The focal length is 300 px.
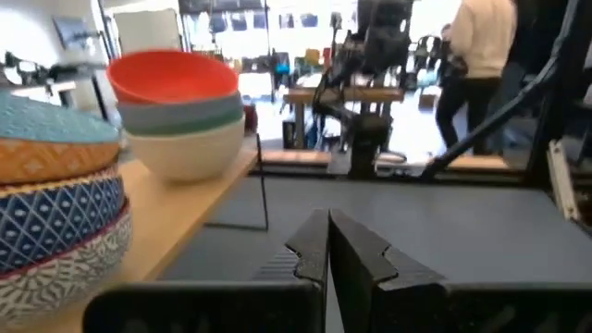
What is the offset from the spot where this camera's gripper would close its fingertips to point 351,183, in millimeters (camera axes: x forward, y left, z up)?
(601, -116, -15)

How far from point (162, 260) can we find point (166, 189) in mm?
149

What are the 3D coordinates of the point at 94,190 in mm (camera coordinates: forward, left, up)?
(179, 123, -13)

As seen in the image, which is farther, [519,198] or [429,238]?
[519,198]

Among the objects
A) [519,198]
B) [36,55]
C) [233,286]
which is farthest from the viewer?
[36,55]

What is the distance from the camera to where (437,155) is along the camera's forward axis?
703 millimetres

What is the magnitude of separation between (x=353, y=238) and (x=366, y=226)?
48.9 cm

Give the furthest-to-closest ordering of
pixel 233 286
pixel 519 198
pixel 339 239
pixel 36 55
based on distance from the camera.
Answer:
pixel 36 55 > pixel 519 198 > pixel 339 239 > pixel 233 286

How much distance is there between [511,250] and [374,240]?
1.660 feet

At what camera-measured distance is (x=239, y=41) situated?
401.9cm

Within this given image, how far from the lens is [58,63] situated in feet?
12.194

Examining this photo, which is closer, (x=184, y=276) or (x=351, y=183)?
(x=184, y=276)

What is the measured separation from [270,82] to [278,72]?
0.186 metres

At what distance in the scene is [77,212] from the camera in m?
0.167

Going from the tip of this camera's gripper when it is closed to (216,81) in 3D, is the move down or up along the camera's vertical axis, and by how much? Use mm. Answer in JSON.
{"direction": "up", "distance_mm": 142}

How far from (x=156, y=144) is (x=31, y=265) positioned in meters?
0.195

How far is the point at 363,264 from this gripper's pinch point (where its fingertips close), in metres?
0.045

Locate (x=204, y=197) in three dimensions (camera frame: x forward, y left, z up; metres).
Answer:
(0.352, 0.110, -0.033)

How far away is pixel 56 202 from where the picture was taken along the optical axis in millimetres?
158

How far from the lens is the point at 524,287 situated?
0.035m

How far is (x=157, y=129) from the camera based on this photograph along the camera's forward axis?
1.063 ft

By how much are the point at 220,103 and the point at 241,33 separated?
4.076 metres

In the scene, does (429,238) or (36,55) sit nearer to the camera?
(429,238)

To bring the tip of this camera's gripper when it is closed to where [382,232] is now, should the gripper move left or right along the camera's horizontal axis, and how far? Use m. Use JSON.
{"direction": "right", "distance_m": 0.137}

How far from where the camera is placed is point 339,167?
2.467ft

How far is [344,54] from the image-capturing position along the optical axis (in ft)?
1.728

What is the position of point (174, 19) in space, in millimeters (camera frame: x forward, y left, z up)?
(4062, 1700, 2044)
